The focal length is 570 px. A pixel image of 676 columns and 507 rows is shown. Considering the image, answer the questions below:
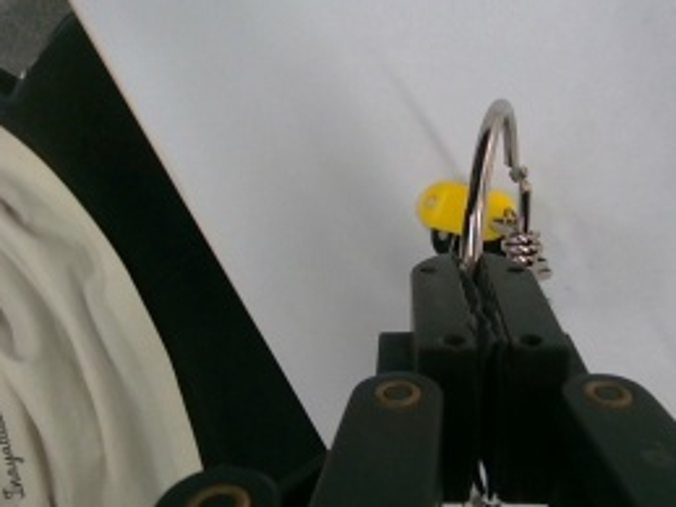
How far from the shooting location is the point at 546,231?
237 millimetres

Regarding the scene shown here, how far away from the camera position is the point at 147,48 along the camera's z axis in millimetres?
310

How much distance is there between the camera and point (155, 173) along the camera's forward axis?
0.39 metres

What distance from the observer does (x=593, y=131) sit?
8.93 inches

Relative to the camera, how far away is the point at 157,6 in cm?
30.6

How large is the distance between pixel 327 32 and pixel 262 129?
0.183 ft

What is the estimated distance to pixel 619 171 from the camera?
0.734 ft

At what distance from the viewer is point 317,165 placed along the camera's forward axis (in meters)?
0.28

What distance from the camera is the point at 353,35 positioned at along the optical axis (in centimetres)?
26.6

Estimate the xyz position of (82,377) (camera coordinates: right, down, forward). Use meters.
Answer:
(-0.156, 0.077, 0.371)

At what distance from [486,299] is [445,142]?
161mm

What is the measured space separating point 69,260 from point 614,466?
385mm

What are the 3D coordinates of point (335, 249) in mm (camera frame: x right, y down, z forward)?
(0, -2, 277)

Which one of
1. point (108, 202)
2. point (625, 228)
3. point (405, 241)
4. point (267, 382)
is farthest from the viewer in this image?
point (108, 202)

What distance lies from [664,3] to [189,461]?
36.7 centimetres

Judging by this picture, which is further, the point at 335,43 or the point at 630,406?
the point at 335,43

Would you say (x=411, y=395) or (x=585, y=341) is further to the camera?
(x=585, y=341)

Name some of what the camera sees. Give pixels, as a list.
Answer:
- key ring [491, 179]
